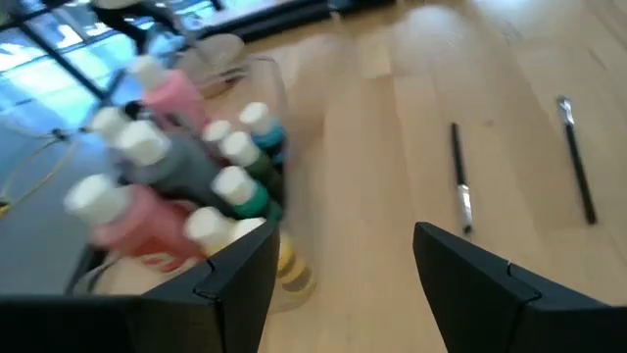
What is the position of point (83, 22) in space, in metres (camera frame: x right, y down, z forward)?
(-2.283, -1.543, 3.075)

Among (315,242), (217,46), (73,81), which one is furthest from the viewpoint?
(73,81)

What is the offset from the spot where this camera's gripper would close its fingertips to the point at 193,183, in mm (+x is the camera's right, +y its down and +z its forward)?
(-109, -16, 146)

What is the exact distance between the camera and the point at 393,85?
41.1 cm

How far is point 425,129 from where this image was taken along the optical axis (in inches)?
13.96

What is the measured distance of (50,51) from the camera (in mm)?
2187

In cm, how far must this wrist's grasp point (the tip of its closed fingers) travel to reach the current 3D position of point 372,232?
20.4

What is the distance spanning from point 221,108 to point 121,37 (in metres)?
3.446

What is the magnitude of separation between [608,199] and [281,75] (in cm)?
42.5

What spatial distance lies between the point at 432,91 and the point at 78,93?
334.6cm

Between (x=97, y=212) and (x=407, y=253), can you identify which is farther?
(x=407, y=253)

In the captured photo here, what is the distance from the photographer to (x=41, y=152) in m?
2.411

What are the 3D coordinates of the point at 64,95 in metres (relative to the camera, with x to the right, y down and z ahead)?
(-2.296, -0.763, 2.852)

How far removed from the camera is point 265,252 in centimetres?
8.6

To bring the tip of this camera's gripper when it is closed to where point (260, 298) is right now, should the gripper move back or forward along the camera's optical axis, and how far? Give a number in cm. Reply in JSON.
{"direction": "back", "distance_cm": 2.5}

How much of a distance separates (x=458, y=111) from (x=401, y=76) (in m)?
0.097

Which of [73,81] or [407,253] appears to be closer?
[407,253]

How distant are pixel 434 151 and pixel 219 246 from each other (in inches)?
9.18

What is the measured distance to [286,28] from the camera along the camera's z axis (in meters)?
0.577

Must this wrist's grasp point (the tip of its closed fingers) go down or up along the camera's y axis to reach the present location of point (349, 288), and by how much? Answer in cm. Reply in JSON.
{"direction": "down", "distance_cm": 7.9}

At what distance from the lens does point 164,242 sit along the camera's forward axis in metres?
0.236

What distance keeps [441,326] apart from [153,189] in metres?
0.223

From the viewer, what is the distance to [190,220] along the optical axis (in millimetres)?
249

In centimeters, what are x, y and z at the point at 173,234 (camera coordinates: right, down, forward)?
(-11.0, 4.2, 24.3)

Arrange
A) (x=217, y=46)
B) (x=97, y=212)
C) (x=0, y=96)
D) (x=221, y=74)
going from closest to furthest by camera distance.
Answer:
1. (x=97, y=212)
2. (x=221, y=74)
3. (x=217, y=46)
4. (x=0, y=96)

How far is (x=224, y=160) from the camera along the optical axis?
0.306 m

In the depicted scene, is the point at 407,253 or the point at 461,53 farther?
the point at 461,53
